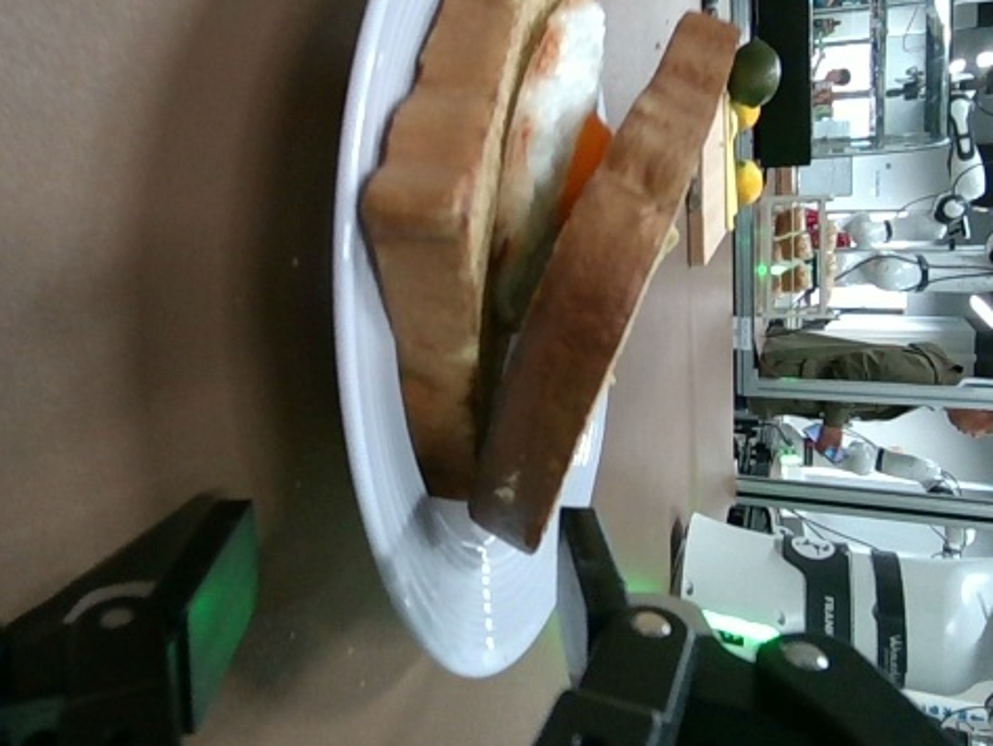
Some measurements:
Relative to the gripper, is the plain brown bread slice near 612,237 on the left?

No

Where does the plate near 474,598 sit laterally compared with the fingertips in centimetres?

Right 1.5 cm

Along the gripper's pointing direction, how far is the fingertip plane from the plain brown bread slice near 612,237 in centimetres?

0.5 cm

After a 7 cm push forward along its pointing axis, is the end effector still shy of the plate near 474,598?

No

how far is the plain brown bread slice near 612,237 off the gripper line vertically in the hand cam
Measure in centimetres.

Up 6.7 cm

